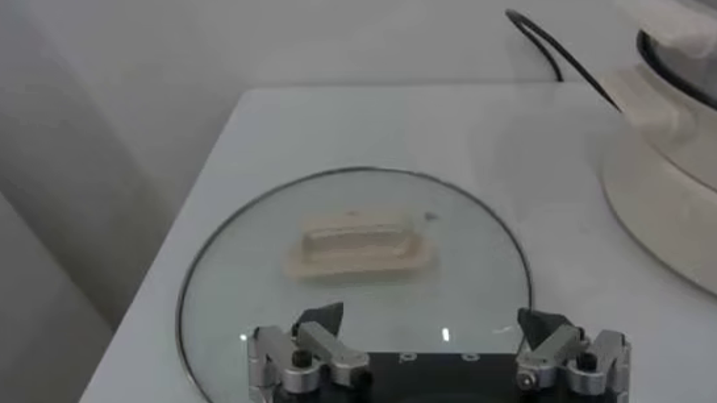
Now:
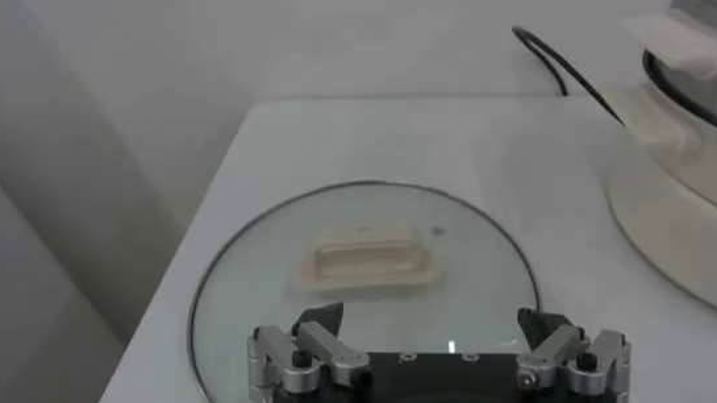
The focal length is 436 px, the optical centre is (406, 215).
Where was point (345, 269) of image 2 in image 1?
[335, 255]
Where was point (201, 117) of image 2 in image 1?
[192, 105]
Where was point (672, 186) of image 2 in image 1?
[667, 169]
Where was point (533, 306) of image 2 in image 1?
[527, 297]
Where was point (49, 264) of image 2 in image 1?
[39, 254]
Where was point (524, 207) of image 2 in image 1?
[517, 193]
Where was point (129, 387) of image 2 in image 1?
[117, 375]
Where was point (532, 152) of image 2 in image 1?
[526, 138]
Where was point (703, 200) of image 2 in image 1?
[697, 183]
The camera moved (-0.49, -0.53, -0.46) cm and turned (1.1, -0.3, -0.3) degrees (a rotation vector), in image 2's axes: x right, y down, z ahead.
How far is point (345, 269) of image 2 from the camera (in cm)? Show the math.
In image 1: (335, 255)
Lens distortion: small
With the camera's turn undone = (335, 255) rotated by (-1.1, 0.3, 0.3) degrees = (337, 263)
Shift in x = 337 - 345 = -8 px, too small to triangulate
Depth by eye ≈ 32.6 cm
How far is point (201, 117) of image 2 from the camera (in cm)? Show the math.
In image 1: (192, 105)
Lens distortion: small
With the camera's turn undone = (192, 105) rotated by (-1.1, 0.3, 0.3) degrees = (196, 113)
Shift in x = 196 - 201 = -5 px, too small to triangulate
Depth by eye ≈ 58.0 cm
